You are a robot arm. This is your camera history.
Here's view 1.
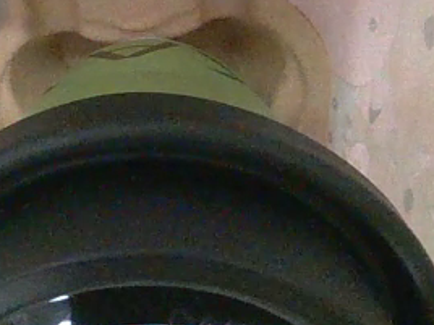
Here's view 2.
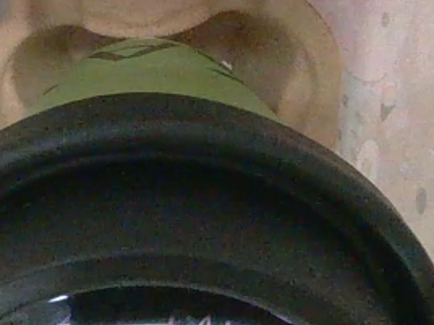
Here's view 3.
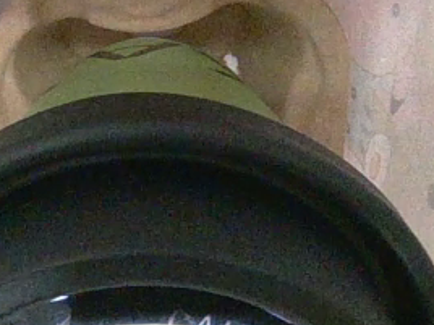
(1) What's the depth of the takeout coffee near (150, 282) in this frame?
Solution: Along the camera's viewing axis, the takeout coffee near (150, 282) is 65 millimetres out.
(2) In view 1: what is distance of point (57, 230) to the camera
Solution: Measured from the camera, point (57, 230) is 69 millimetres away.
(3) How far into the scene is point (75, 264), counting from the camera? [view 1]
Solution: The image puts point (75, 264) at a depth of 65 millimetres.
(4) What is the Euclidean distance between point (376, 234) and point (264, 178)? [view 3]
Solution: Measured point to point, point (376, 234) and point (264, 178) are 17 millimetres apart.
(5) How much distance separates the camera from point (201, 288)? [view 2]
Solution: Relative to the camera, point (201, 288) sits at a depth of 66 millimetres.
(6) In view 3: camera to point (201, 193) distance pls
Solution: The depth of point (201, 193) is 74 millimetres.
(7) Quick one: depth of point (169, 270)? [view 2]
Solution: The camera sees point (169, 270) at a depth of 65 millimetres.
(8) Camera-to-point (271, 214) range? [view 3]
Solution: Measured from the camera, point (271, 214) is 76 millimetres away.
